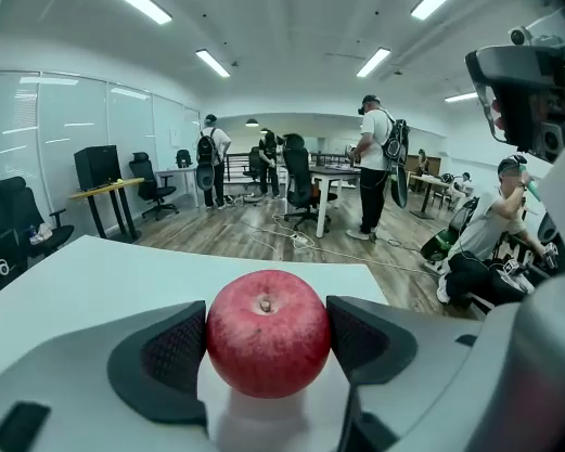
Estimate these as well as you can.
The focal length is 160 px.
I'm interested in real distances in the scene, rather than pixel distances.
d(the spot at pixel (287, 151), the spot at pixel (218, 76)) - 387 cm.
direct distance the spot at pixel (181, 85)–the spot at pixel (159, 212) - 318 cm.
the spot at pixel (181, 85) or the spot at pixel (218, 76) nearer camera - The spot at pixel (181, 85).
estimated 3D distance, the spot at pixel (145, 90) to the spot at pixel (125, 153) - 132 cm.
which nearer the spot at pixel (294, 216) or the spot at pixel (287, 151) - The spot at pixel (287, 151).
the spot at pixel (125, 153)/the spot at pixel (159, 212) farther from lens - The spot at pixel (159, 212).
